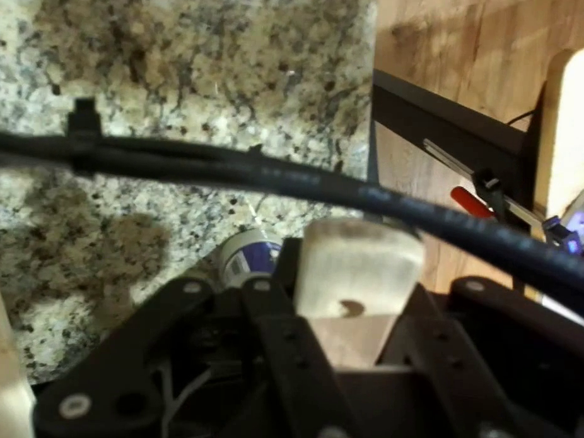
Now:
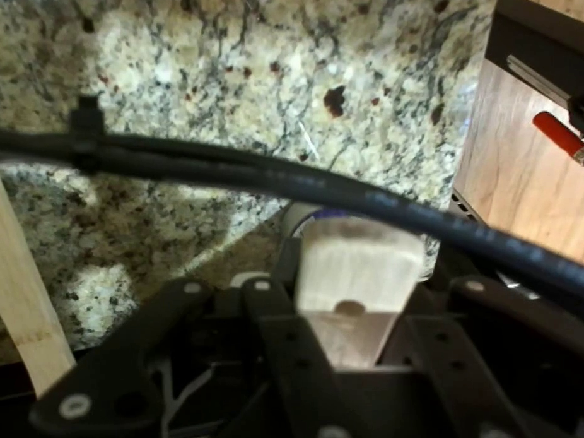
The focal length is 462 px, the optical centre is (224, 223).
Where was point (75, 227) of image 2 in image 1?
[35, 260]
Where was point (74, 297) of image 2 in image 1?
[29, 329]
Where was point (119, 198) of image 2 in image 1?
[75, 233]
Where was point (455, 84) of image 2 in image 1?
[349, 145]
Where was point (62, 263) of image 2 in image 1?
[21, 294]
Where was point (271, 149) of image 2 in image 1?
[206, 194]
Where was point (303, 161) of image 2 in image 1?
[233, 203]
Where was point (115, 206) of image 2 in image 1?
[72, 240]
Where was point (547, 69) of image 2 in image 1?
[456, 150]
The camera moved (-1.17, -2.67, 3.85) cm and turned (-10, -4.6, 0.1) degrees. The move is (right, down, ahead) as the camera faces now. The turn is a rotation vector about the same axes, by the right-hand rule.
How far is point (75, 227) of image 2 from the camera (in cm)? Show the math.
Match in image 1: (35, 260)
Lens distortion: small
With the camera's turn undone = (35, 260) rotated by (10, 4.6, -0.1) degrees = (77, 180)
Parallax in y = 180 - 227 = -47 px
Pixels from centre = 180 - 223 = -43 px
Depth = (focal length · move down - pixels from centre · move ahead) / parallax = (462 · (-2.67) - (-43) · 3.85) / (-47) = (-1233.54 - (-165.55)) / (-47) = -1067.99 / (-47) = 22.7 cm
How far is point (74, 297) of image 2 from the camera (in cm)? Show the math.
Match in image 1: (29, 329)
Lens distortion: small
With the camera's turn undone = (29, 329) rotated by (10, 4.6, -0.1) degrees = (76, 245)
Parallax in y = 245 - 297 = -52 px
Pixels from centre = 245 - 223 = 22 px
Depth = (focal length · move down - pixels from centre · move ahead) / parallax = (462 · (-2.67) - 22 · 3.85) / (-52) = (-1233.54 - 84.7) / (-52) = -1318.24 / (-52) = 25.4 cm
